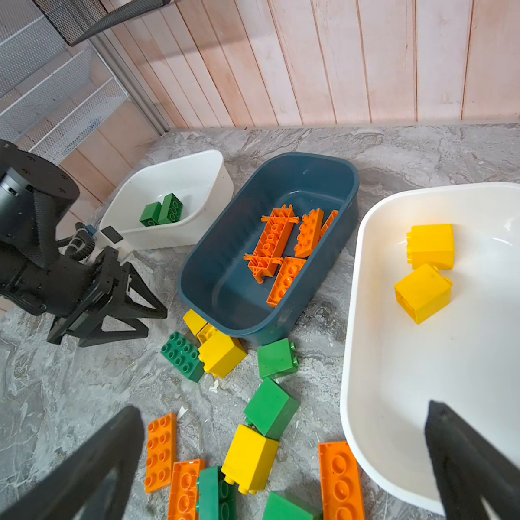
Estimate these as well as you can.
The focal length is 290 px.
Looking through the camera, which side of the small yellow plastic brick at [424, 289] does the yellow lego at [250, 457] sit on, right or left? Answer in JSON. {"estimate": "left"}
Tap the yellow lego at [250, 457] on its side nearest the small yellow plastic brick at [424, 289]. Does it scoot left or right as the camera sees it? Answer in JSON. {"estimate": "left"}
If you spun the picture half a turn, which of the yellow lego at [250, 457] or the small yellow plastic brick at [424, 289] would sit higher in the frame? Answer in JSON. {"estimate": "the yellow lego"}
